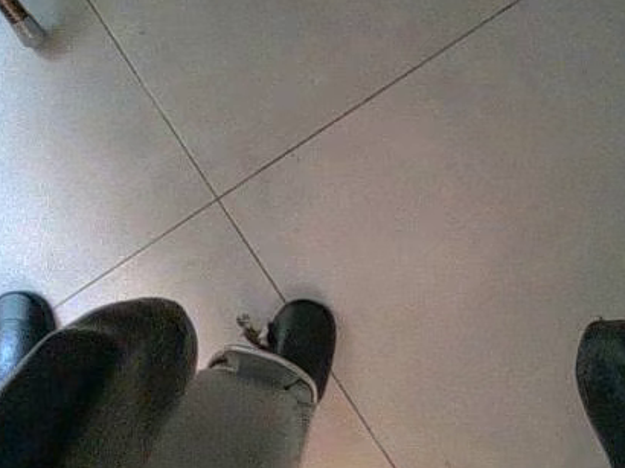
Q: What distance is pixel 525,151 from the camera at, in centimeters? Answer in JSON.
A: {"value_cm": 59.9}
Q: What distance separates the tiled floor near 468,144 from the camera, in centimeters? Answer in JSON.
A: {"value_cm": 60.4}
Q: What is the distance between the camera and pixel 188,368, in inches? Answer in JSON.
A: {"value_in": 4.2}
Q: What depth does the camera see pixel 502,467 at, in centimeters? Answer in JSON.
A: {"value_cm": 60.0}
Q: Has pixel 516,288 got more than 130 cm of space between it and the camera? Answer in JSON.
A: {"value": false}
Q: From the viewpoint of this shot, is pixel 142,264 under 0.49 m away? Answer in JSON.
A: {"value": false}
